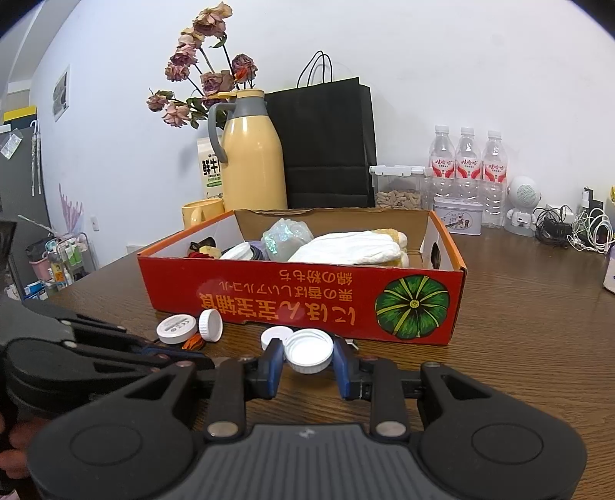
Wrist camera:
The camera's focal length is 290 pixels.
What depth would a depth sensor at the camera report for the spot at pixel (157, 194)? Reply in plain English.
=> I'd estimate 1015 millimeters.
Depth to the spot at pixel (429, 214), please. Reply in plain English.
=> Estimated at 381 millimeters.
nearer the camera? the spot at pixel (450, 352) or the spot at pixel (332, 171)
Reply in plain English.
=> It's the spot at pixel (450, 352).
Is the spot at pixel (414, 78) in front of the spot at pixel (498, 338), as seen from the camera? True or false?
=> false
Can you tell how far the spot at pixel (311, 217) is from the camera? Reply in plain English.
=> Depth: 440 millimeters.
dist the spot at pixel (429, 214) to the spot at pixel (157, 194)? Reply in plain English.
=> Somewhere around 1044 millimeters.
Can you estimate how far the spot at pixel (332, 171) is from the spot at pixel (498, 338)? Reply in plain English.
=> It comes to 496 millimeters.
